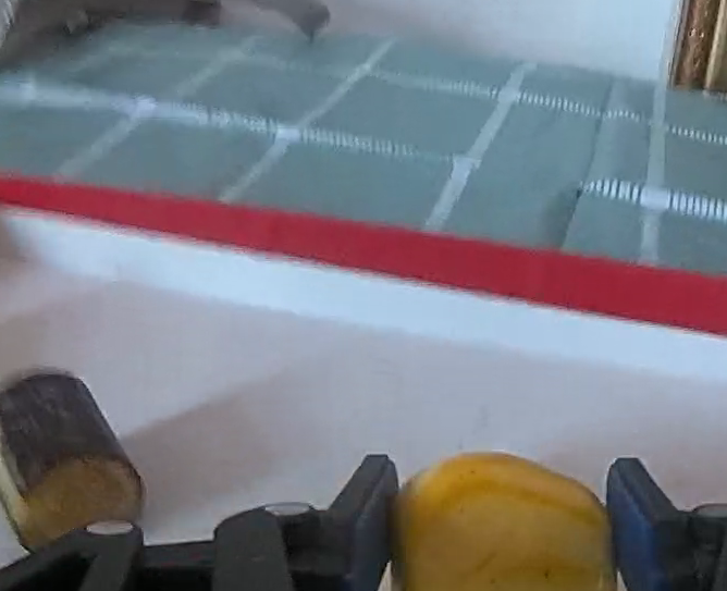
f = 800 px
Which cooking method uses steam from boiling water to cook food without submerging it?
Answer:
Steaming
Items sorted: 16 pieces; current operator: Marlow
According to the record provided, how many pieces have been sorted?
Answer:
The record states that 16 pieces have been sorted.
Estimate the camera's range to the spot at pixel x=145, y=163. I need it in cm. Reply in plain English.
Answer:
The distance from the camera to the spot at pixel x=145, y=163 is 37.6 cm.
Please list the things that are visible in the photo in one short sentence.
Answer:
There are gripper fingers, a rounded yellow object, a dark-sided cylindrical chunk, and a grey-green checked surface with a red edge.
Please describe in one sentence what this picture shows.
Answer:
A dark gripper has a rounded yellow object between its fingers above a pale surface, with a dark-sided chunk nearby and a grey-green checked surface edged in red behind.
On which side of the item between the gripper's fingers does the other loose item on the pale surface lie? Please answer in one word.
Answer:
Left
